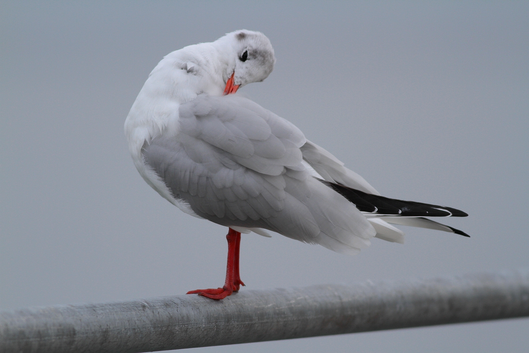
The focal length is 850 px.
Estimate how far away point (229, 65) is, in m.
0.80
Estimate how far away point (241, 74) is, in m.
0.80
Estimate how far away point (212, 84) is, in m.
0.79
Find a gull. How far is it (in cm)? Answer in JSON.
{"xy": [251, 159], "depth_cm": 72.6}
